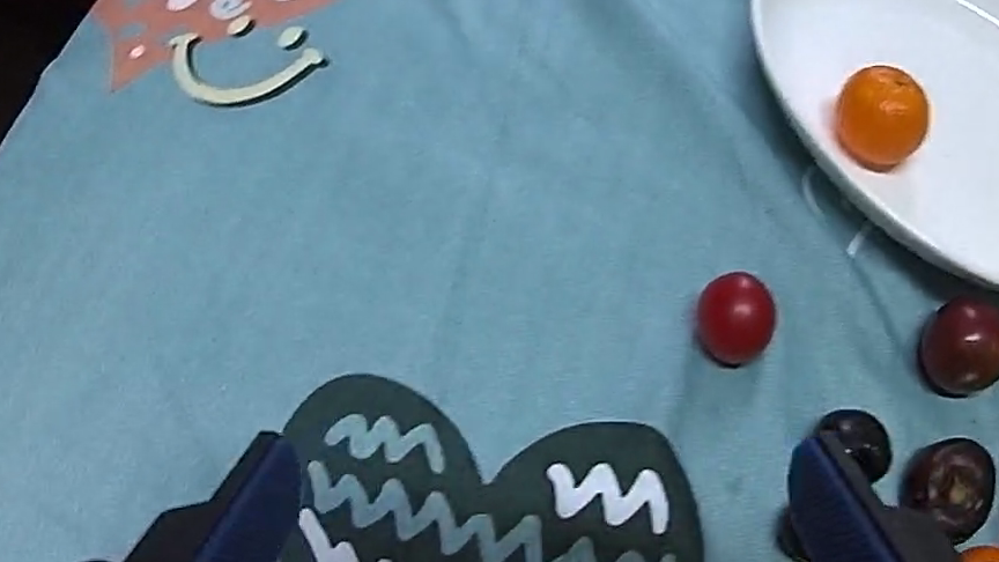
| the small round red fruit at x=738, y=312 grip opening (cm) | 3 |
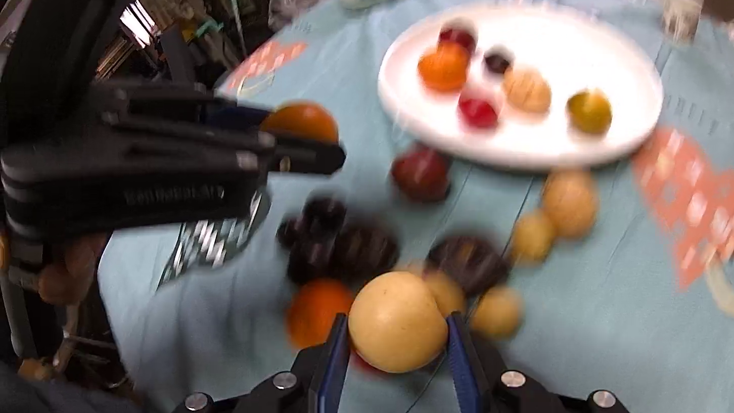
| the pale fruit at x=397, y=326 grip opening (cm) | 3 |
